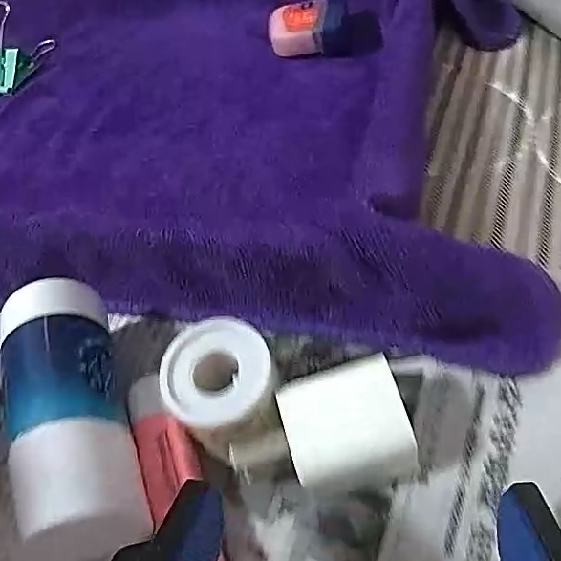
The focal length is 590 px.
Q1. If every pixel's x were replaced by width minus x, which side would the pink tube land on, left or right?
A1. Right

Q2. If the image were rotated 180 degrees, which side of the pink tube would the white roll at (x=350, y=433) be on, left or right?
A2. Left

